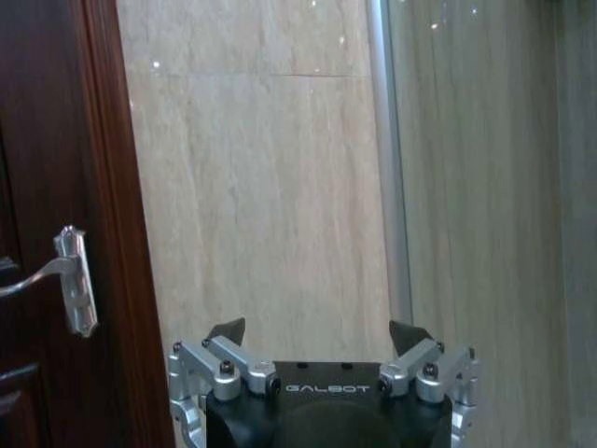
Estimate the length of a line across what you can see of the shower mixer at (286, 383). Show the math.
True size ≈ 15.3 cm
Edges: (169, 383), (478, 383)
Size in pixels = 478 - 169 = 309 px
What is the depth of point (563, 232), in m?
1.105
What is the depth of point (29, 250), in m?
0.513
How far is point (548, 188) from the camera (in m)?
1.067
